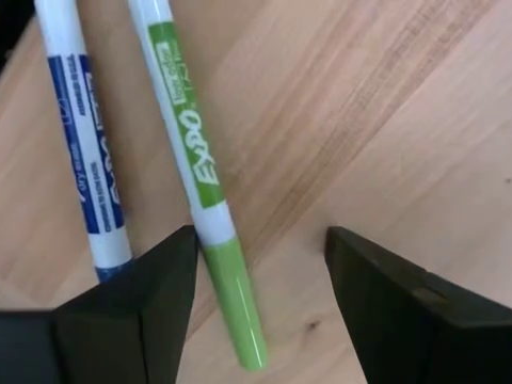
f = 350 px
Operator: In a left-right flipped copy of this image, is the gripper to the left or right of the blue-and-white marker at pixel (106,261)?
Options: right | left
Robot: left
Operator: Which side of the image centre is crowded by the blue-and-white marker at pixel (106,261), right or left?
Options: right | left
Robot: left
